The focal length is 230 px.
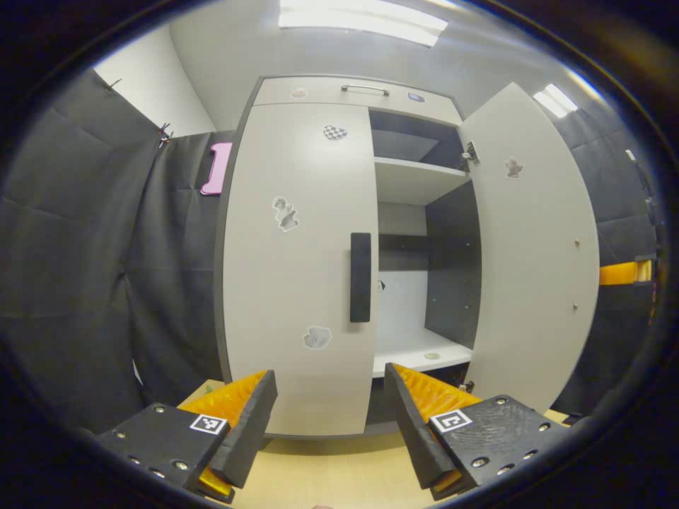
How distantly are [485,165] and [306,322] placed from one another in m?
0.49

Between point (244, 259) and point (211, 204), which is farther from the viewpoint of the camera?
point (211, 204)

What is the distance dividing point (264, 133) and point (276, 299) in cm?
35.4

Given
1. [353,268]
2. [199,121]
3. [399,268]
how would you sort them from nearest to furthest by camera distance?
1. [353,268]
2. [399,268]
3. [199,121]

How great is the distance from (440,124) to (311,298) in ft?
1.77

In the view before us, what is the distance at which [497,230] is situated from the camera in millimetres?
362

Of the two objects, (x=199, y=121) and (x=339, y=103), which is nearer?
(x=339, y=103)

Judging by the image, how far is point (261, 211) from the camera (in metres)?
0.35

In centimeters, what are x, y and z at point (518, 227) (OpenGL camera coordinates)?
(31.5, 5.5, -30.4)

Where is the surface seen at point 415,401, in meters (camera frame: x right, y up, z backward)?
(0.042, -0.087, -0.091)

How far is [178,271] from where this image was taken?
2.469ft

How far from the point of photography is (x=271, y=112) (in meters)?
0.38

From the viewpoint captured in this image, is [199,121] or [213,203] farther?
[199,121]

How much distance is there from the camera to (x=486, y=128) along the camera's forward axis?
0.33 meters

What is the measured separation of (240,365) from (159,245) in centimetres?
74.9

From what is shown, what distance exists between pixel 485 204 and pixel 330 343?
0.43 meters

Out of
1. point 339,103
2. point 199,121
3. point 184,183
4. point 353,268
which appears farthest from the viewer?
point 199,121

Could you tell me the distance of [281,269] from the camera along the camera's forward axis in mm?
350

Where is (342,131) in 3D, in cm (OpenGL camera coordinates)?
(1.0, 27.6, -38.8)

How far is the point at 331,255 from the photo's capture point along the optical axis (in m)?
0.36

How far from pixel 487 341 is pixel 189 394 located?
1198mm

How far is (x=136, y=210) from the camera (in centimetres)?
67.4

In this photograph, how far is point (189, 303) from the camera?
0.76 meters
